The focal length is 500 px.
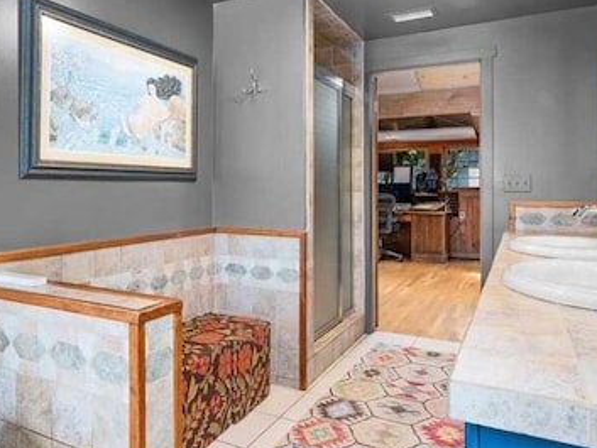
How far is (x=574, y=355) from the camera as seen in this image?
94 centimetres

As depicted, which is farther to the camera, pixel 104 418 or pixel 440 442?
pixel 440 442

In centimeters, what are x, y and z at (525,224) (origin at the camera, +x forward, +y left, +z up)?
(355, -147, 2)

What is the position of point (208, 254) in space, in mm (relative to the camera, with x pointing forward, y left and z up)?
(2993, 550, -178)

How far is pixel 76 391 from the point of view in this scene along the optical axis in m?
1.41

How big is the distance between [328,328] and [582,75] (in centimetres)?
233

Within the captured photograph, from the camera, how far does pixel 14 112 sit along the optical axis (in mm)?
1756

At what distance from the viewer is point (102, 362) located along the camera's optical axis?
136cm

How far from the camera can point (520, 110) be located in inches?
141

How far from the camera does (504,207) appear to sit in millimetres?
3675

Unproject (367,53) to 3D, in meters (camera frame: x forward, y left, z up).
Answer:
(3.96, -0.53, 1.36)

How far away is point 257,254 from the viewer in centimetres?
301

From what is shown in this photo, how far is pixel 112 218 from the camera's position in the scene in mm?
2264

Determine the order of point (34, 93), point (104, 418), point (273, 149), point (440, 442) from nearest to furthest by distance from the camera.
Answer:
point (104, 418)
point (34, 93)
point (440, 442)
point (273, 149)

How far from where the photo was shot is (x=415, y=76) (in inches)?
204

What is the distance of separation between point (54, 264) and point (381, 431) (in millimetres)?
1695

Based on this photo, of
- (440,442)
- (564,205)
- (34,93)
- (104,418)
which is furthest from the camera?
(564,205)

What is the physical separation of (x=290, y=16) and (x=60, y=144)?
1566 mm

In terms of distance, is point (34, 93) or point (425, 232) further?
point (425, 232)

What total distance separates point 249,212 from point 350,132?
1.32 metres

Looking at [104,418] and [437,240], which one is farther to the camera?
[437,240]

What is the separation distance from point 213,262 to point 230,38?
140cm

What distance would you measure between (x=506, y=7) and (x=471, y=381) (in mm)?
3172
